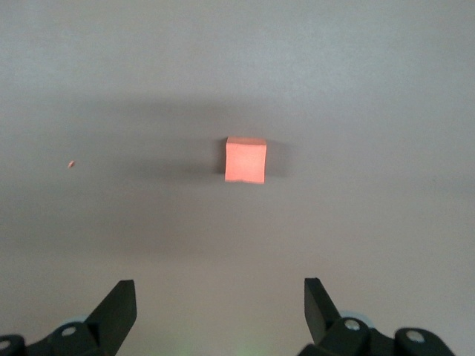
Figure out whether the orange block lies left or right of the hand. -> Right
Estimate depth: the orange block. In millimeters, please. -> 448 mm
